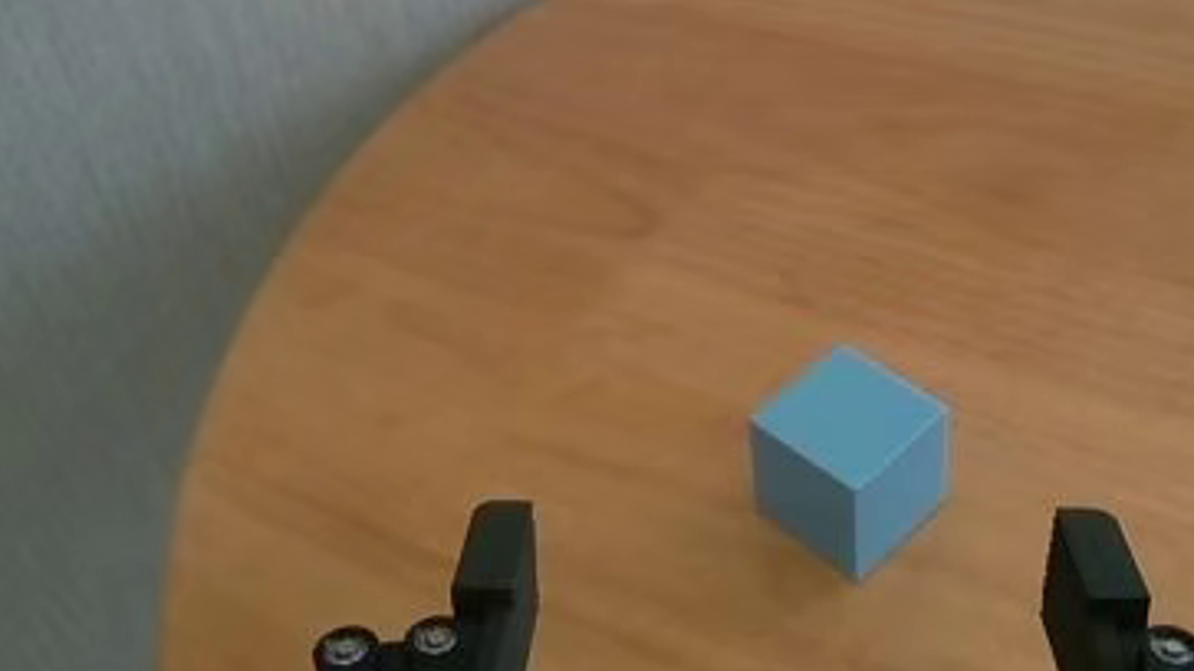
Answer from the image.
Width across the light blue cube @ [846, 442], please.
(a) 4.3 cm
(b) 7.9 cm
a
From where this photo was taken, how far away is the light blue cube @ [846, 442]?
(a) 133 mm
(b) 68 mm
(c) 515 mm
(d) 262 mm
d
